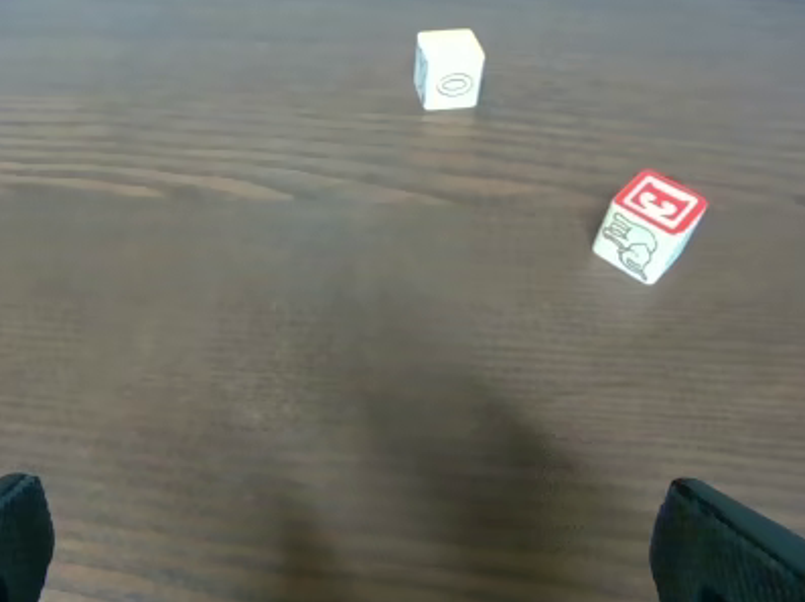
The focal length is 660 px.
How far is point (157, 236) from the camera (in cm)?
29.9
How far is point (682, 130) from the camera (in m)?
0.35
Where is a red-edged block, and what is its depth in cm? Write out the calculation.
Position in the image: (653, 197)
Edges: (630, 183), (697, 222)
Apparent size = √((697 − 630)² + (222 − 183)²) = 78 px
True size ≈ 3.0 cm
Depth = focal length × true size ÷ apparent size = 660 × 3.0 ÷ 78 = 25.4 cm
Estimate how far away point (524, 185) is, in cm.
32.0
